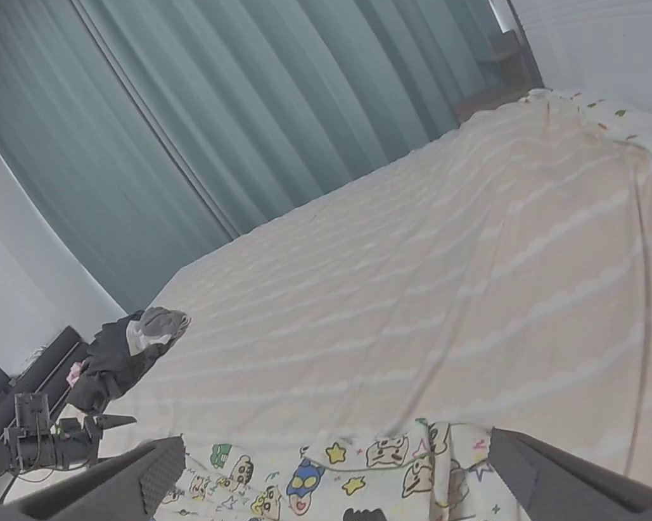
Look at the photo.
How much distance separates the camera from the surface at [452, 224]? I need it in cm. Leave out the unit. 56.9
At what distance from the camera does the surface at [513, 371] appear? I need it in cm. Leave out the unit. 29.2
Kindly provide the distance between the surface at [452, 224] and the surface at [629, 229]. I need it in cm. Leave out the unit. 31.6
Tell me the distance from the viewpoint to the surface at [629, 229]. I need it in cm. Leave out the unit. 26.8
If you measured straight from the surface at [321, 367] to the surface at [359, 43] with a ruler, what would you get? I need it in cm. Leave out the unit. 140.5
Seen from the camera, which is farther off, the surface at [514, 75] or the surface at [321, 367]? surface at [514, 75]
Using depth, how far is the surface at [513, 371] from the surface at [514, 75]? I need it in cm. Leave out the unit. 128.1
